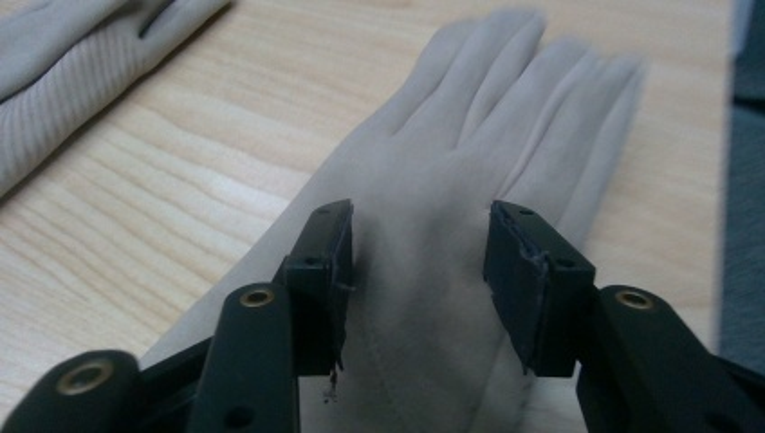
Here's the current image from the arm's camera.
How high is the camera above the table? About 11.2 centimeters
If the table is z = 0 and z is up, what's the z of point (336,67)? About 0.0 centimeters
